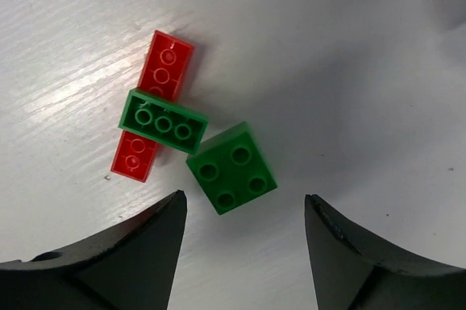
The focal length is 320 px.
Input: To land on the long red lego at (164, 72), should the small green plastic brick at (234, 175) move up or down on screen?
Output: Up
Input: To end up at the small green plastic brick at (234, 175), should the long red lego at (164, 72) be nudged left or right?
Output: Right
